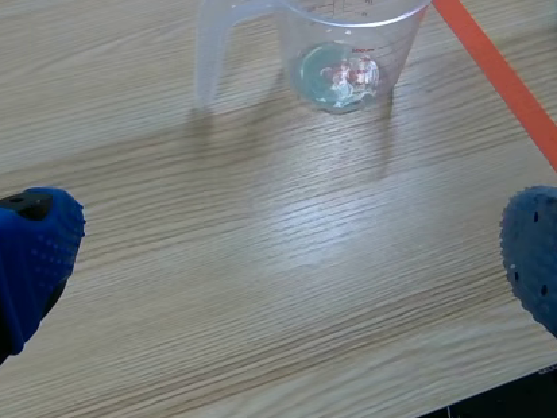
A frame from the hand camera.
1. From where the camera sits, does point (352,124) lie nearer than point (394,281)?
No
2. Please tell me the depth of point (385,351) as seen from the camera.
270 mm from the camera.
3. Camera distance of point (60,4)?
It's about 382 mm away.
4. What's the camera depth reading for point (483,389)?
Its depth is about 262 mm.
